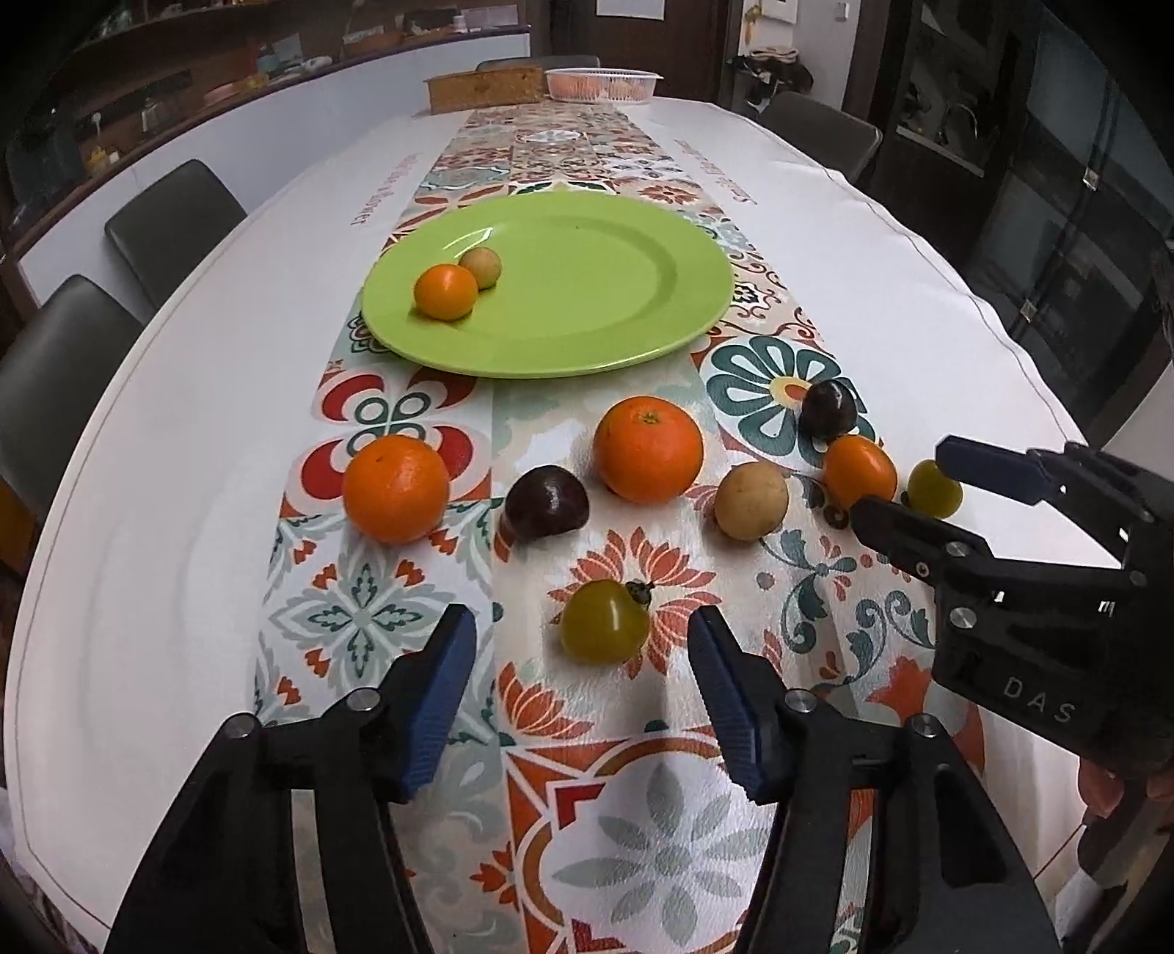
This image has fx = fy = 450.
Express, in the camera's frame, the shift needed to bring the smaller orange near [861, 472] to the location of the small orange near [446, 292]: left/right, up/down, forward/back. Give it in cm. 17.8 centimetres left, then 9.4 centimetres up, then 5.1 centimetres forward
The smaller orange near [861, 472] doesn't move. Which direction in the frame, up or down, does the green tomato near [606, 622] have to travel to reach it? up
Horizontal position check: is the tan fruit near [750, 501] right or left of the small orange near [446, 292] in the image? right
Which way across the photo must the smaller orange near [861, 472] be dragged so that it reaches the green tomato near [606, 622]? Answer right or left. left
